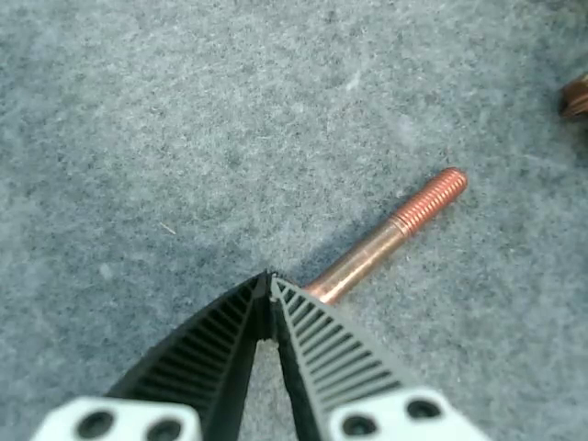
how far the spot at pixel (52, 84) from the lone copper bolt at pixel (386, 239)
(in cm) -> Approx. 12.5 centimeters
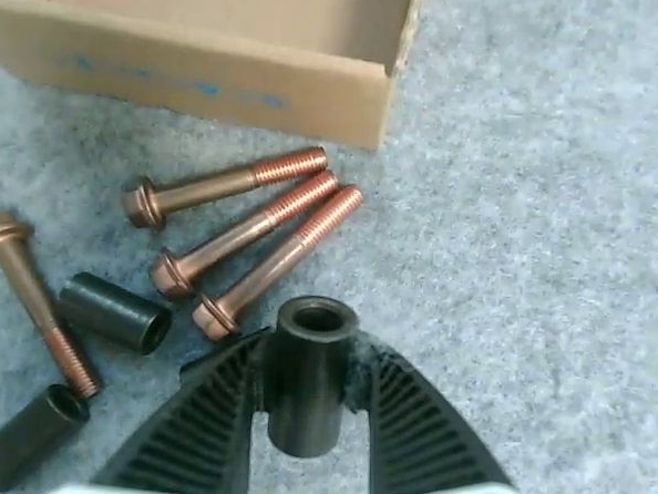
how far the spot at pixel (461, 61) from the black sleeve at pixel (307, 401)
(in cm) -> Approx. 14.7 centimeters
